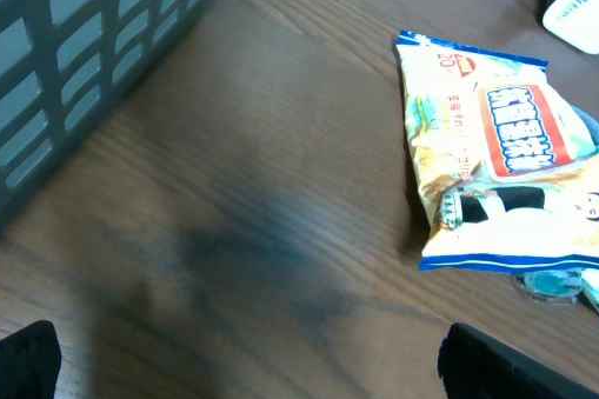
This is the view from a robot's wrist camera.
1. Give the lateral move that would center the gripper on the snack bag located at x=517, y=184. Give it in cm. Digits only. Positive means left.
-15.8
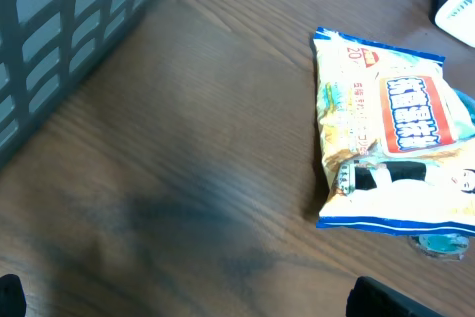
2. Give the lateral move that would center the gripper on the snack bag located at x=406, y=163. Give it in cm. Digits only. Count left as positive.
-14.9
